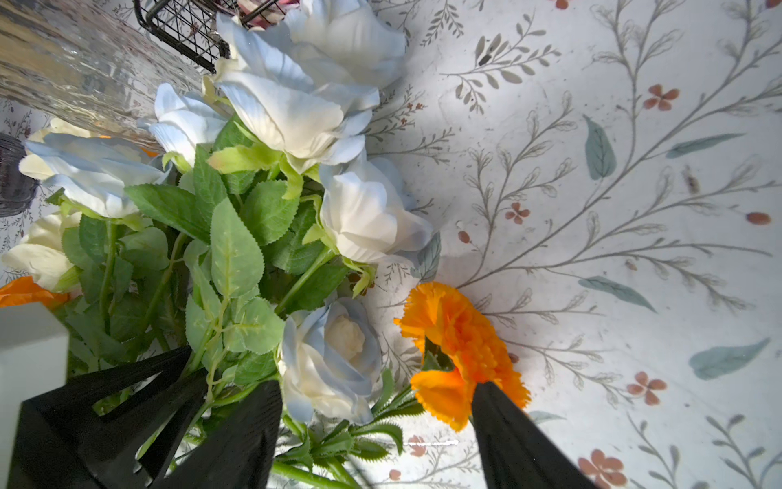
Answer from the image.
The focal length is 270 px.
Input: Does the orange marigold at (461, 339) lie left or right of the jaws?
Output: right
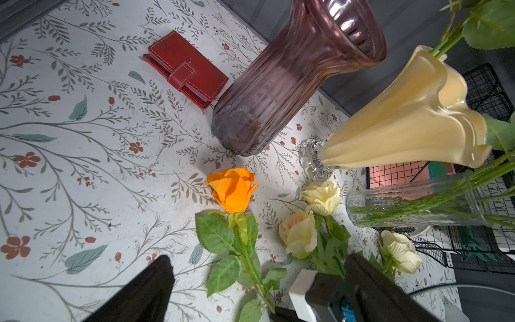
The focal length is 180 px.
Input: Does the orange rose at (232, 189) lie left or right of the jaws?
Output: left
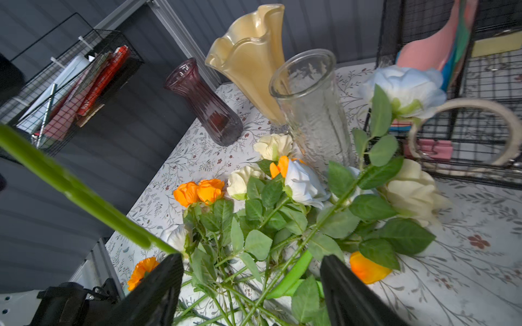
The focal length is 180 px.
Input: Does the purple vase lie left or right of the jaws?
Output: left
